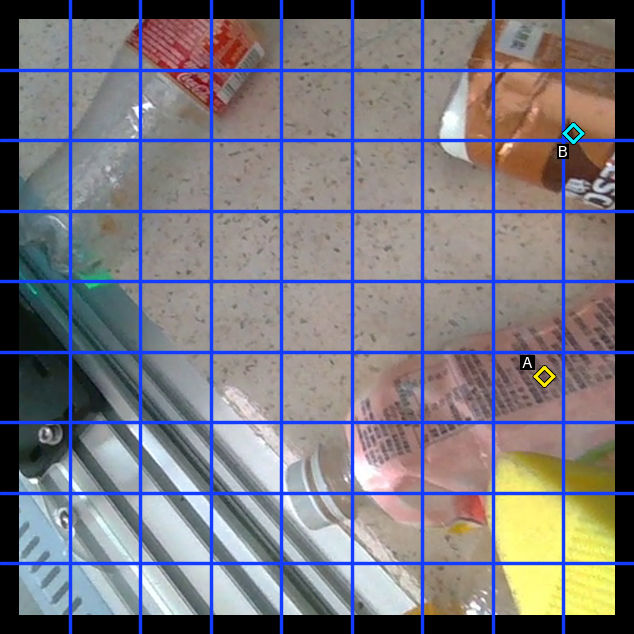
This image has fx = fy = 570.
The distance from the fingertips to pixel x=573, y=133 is 187 millimeters.
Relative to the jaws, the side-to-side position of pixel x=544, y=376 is 104 millimeters to the right.
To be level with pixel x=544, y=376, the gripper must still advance 93 millimeters.
